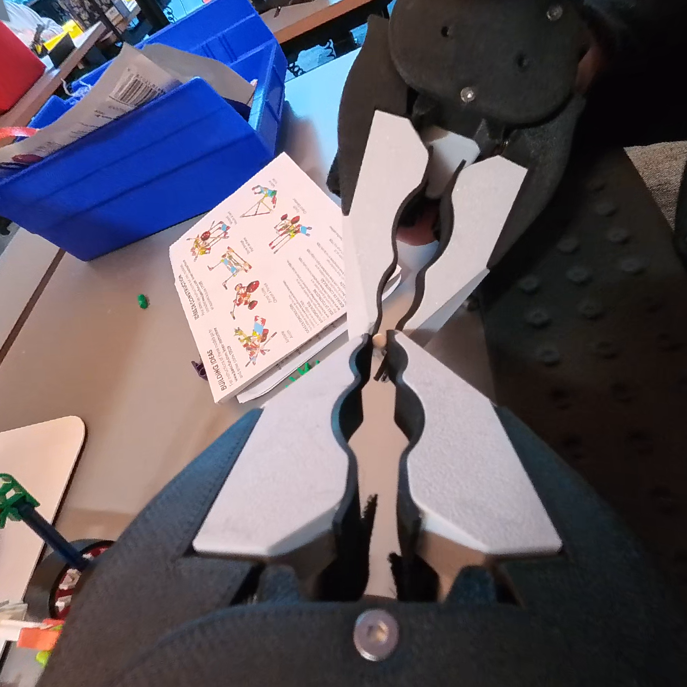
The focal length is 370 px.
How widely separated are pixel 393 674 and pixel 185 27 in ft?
1.989

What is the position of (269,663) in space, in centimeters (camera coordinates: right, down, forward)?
(-0.9, 4.0, 4.4)

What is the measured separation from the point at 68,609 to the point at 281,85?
50.7cm

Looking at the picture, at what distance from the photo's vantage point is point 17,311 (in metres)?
0.501

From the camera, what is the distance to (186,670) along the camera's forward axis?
45 mm

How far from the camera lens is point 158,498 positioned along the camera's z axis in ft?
0.241

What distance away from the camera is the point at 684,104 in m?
0.222

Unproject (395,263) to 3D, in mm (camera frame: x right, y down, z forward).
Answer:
(23, -31, 153)

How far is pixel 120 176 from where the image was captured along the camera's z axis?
0.393 metres

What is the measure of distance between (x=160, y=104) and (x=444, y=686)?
404 mm

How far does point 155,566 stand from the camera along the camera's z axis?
61 mm

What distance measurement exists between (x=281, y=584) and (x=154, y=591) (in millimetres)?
19

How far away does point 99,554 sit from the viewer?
194mm

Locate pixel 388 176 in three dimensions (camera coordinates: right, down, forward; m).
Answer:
(0.019, -0.063, 0.150)

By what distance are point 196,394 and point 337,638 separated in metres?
0.260

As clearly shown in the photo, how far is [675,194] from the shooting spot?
106.1cm

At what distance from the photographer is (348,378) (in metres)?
0.107

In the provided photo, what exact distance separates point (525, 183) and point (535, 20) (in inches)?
2.19
